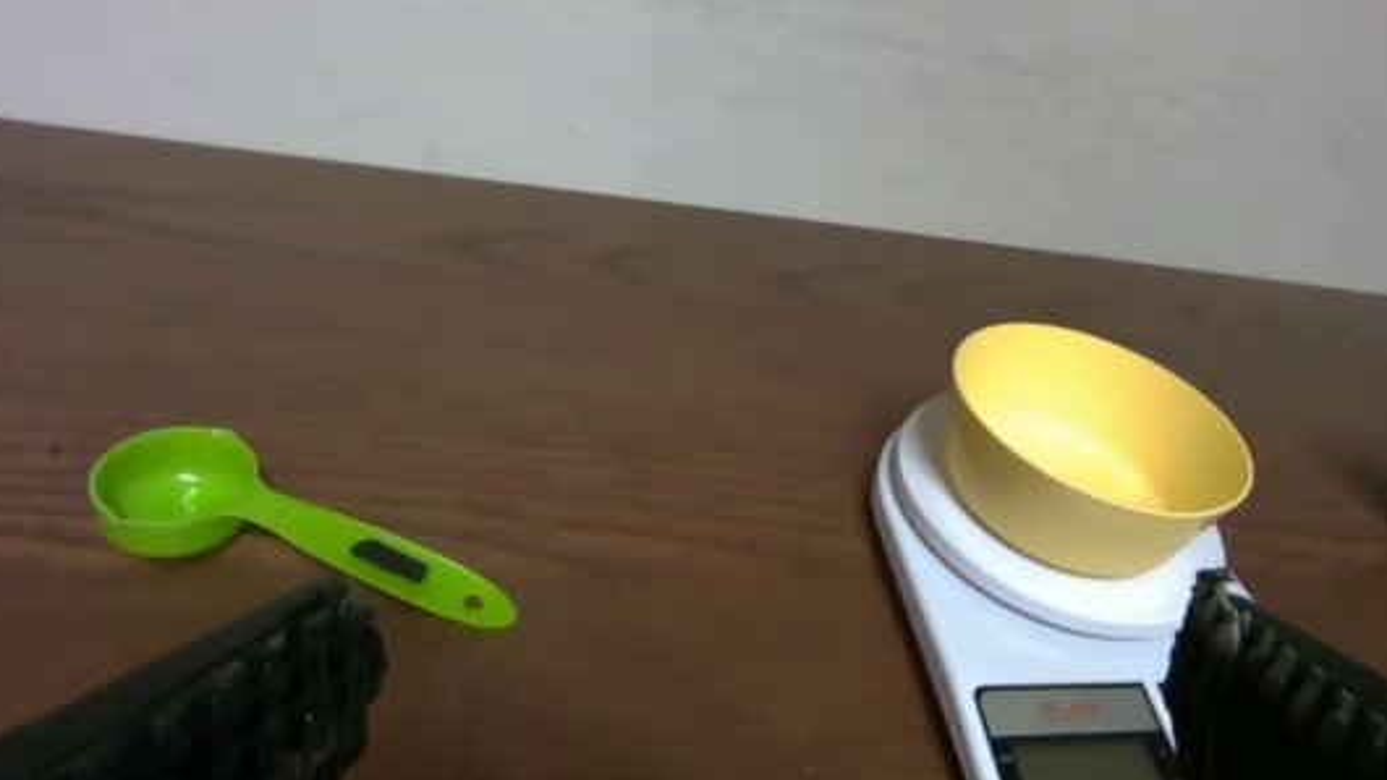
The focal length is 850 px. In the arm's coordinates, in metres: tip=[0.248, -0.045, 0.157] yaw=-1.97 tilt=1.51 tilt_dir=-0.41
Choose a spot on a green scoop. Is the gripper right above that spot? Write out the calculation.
Green scoop: at (283, 524)
Where the gripper would land: below the picture
Offset right in the picture ≈ -0.140 m
Offset up in the picture ≈ 0.150 m
Picture right, in the arm's axes = (cos(yaw), sin(yaw)) = (cos(-1.97), sin(-1.97)) = (-0.389, -0.921)
Picture up, in the arm's axes = (-sin(yaw), cos(yaw)) = (0.921, -0.389)
Move = offset right × picture right + offset up × picture up = -0.140 × (-0.389, -0.921) + 0.150 × (0.921, -0.389) = (0.193, 0.071) m
Target = tip + move = (0.248, -0.045) + (0.193, 0.071) = (0.441, 0.026) m
Length of the move = √(0.193² + 0.071²) = 0.206 m
Lined up (within 0.02 m)? 0.206 ≥ 0.02, so no
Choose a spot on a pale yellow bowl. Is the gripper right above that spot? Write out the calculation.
Pale yellow bowl: at (1100, 448)
Where the gripper would land: below the picture
Offset right in the picture ≈ 0.170 m
Offset up in the picture ≈ 0.238 m
Picture right, in the arm's axes = (cos(yaw), sin(yaw)) = (cos(-1.97), sin(-1.97)) = (-0.389, -0.921)
Picture up, in the arm's axes = (-sin(yaw), cos(yaw)) = (0.921, -0.389)
Move = offset right × picture right + offset up × picture up = 0.170 × (-0.389, -0.921) + 0.238 × (0.921, -0.389) = (0.153, -0.249) m
Target = tip + move = (0.248, -0.045) + (0.153, -0.249) = (0.401, -0.294) m
Length of the move = √(0.153² + (-0.249)²) = 0.292 m
Lined up (within 0.02 m)? 0.292 ≥ 0.02, so no
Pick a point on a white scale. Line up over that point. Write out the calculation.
White scale: at (1040, 650)
Where the gripper would land: below the picture
Offset right in the picture ≈ 0.124 m
Offset up in the picture ≈ 0.138 m
Picture right, in the arm's axes = (cos(yaw), sin(yaw)) = (cos(-1.97), sin(-1.97)) = (-0.389, -0.921)
Picture up, in the arm's axes = (-sin(yaw), cos(yaw)) = (0.921, -0.389)
Move = offset right × picture right + offset up × picture up = 0.124 × (-0.389, -0.921) + 0.138 × (0.921, -0.389) = (0.079, -0.168) m
Target = tip + move = (0.248, -0.045) + (0.079, -0.168) = (0.327, -0.213) m
Length of the move = √(0.079² + (-0.168)²) = 0.186 m
Lined up before the move (within 0.02 m)? 0.186 ≥ 0.02, so no
